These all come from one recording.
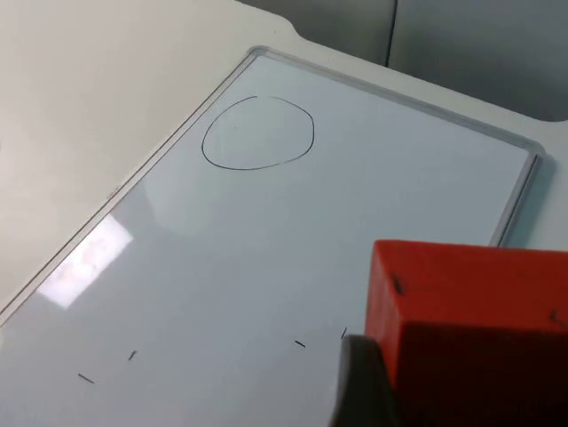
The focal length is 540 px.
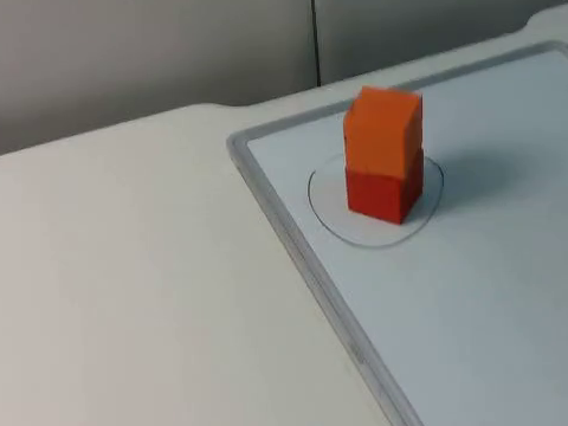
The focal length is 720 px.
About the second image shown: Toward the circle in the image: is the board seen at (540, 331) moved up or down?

up

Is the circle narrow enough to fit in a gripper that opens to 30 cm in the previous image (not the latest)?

yes

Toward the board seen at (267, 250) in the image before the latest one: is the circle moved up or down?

down

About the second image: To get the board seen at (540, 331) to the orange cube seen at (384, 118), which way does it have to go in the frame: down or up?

up

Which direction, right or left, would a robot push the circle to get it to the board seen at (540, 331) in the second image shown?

right

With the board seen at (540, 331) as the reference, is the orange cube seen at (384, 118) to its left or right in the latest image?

left

